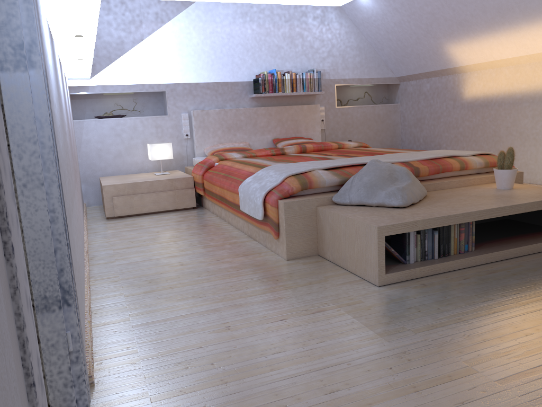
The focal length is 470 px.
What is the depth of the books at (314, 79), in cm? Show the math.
Edge pixels: (313, 68), (313, 91)
Physical span ≈ 28.9 cm
Apparent span = 91 - 68 = 23 px
Depth = focal length · physical span / apparent span = 470 · 28.9 / 23 = 590.6 cm
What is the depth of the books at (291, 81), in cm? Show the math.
Edge pixels: (291, 71), (291, 92)
Physical span ≈ 26.0 cm
Apparent span = 92 - 71 = 21 px
Depth = focal length · physical span / apparent span = 470 · 26.0 / 21 = 581.9 cm
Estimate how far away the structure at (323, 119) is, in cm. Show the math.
Edge pixels: (322, 106), (323, 129)
Physical span ≈ 30.0 cm
Apparent span = √((323 - 322)² + (129 - 106)²) = 23 px
Depth = focal length · physical span / apparent span = 470 · 30.0 / 23 = 613.0 cm
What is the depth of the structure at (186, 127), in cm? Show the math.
Edge pixels: (184, 113), (187, 138)
Physical span ≈ 30.0 cm
Apparent span = √((187 - 184)² + (138 - 113)²) = 25 px
Depth = focal length · physical span / apparent span = 470 · 30.0 / 25 = 564.0 cm
